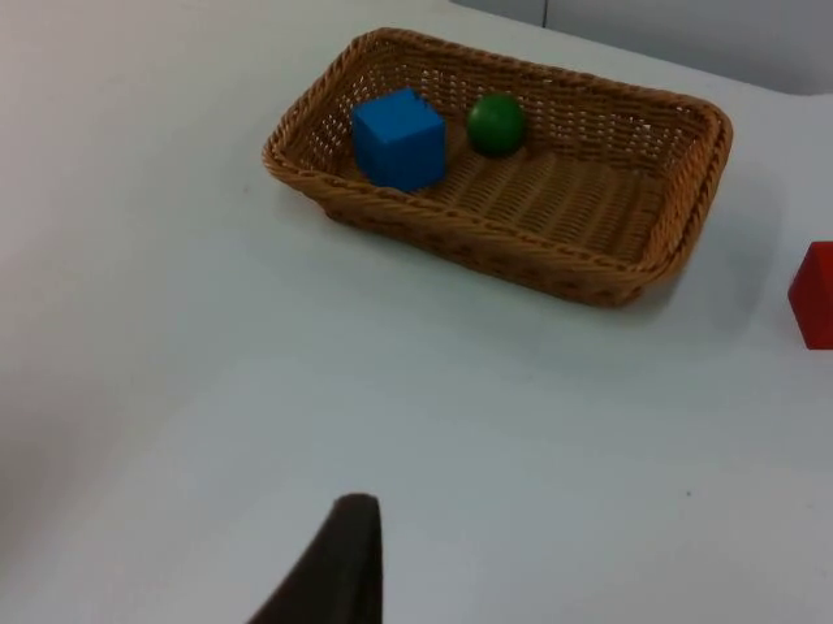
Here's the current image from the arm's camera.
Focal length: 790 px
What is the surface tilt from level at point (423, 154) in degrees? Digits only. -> 88
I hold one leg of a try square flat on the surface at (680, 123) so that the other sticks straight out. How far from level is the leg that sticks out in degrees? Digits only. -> 9
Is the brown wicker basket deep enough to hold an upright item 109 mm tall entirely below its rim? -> No
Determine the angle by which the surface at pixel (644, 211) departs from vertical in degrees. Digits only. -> 88
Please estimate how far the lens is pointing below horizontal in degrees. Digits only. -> 48
